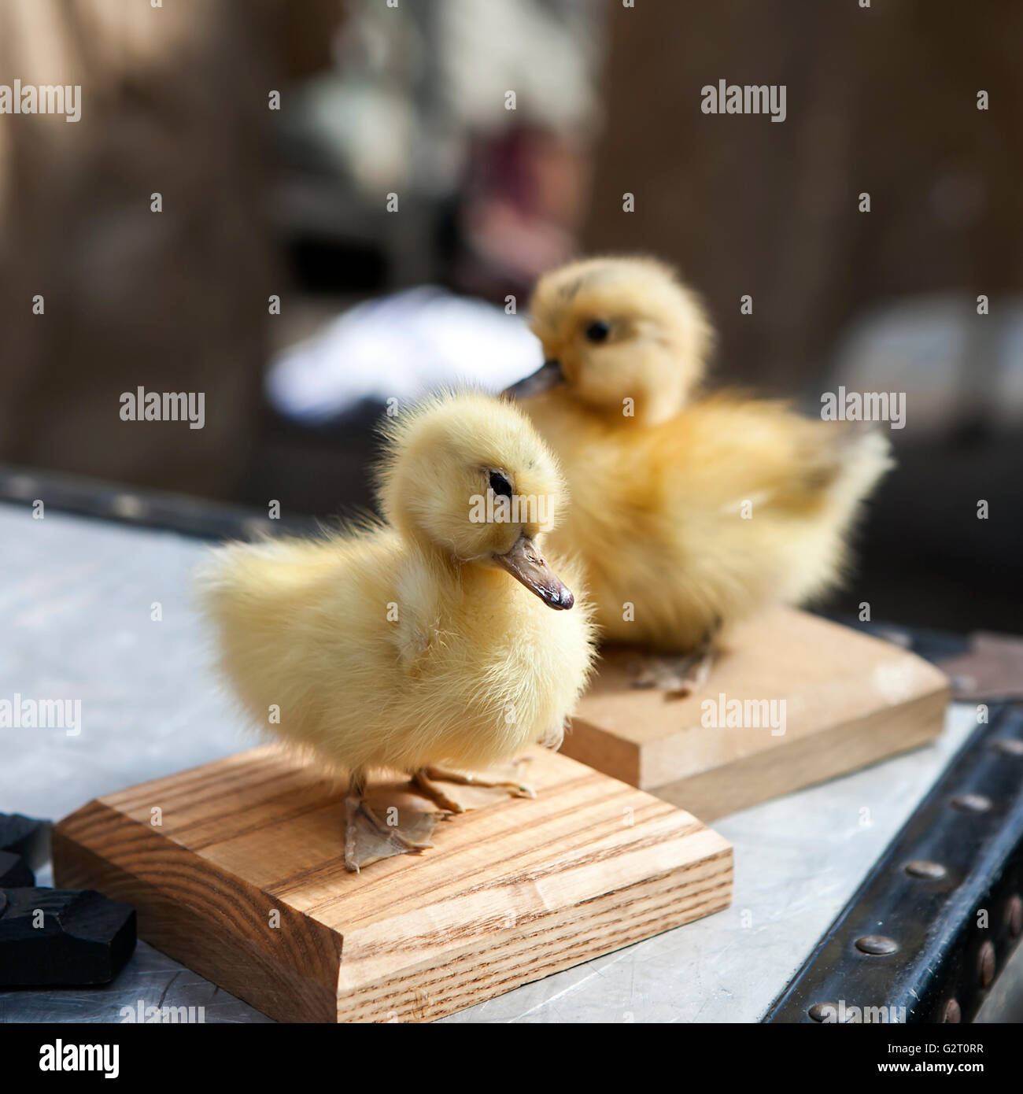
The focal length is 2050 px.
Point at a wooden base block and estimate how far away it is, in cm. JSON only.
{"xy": [398, 909], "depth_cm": 47.1}
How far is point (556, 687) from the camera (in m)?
0.495
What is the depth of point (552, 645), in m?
0.495
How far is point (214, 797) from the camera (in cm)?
52.1
